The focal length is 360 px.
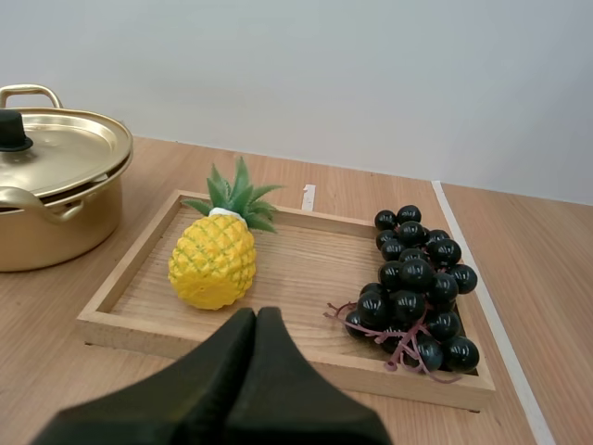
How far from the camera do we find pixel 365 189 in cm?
44.0

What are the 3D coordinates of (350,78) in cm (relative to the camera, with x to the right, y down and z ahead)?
(6.0, -17.0, 41.2)

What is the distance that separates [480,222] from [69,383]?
0.412 metres

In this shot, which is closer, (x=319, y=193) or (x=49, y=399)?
(x=49, y=399)

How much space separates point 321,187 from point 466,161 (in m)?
0.194

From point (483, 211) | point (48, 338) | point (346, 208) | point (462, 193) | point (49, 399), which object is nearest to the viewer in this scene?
point (49, 399)

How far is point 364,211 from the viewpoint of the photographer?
401 mm

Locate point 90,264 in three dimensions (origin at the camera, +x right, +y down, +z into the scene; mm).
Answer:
(-170, 31, 290)

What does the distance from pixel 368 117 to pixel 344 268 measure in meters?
0.216

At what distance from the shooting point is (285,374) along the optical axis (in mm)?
71

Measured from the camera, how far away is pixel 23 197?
212 mm

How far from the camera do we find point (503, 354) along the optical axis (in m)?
0.267

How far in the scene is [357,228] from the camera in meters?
0.342

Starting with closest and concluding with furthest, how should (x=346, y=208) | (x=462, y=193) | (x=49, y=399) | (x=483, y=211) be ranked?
(x=49, y=399) < (x=346, y=208) < (x=483, y=211) < (x=462, y=193)

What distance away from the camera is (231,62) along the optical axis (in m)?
0.415

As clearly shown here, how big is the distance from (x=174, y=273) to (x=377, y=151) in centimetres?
32.1

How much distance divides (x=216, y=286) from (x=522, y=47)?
0.396 meters

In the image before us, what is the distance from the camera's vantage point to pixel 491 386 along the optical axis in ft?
0.713

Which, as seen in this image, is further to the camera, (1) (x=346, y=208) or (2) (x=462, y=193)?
(2) (x=462, y=193)

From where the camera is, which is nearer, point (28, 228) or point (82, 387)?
point (82, 387)

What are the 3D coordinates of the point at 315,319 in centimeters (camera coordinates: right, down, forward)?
(1.2, 6.8, 26.3)

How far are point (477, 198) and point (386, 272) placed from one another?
27.3 cm

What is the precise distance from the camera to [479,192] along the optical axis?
0.470 meters
